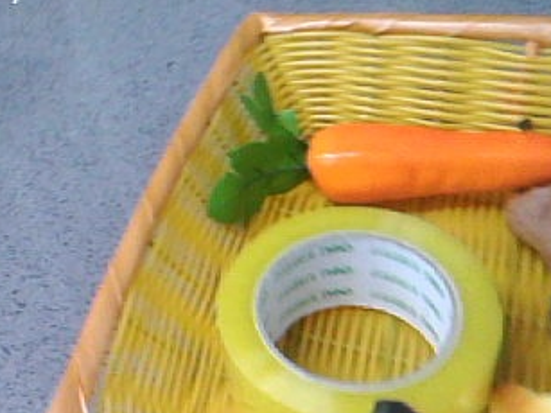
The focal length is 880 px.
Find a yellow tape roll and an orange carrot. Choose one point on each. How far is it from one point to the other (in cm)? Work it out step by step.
Yellow tape roll: at (331, 257), depth ≈ 38.9 cm
Orange carrot: at (363, 162), depth ≈ 43.7 cm
Offset across the image ≈ 5.3 cm
Depth offset = 43.7 − 38.9 = 4.8 cm
Total distance = √(offset across the image² + depth offset²) = √(5.3² + 4.8²) = 7.2 cm
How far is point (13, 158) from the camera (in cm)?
55.6
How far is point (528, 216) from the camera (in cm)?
40.3
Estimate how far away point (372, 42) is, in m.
0.472
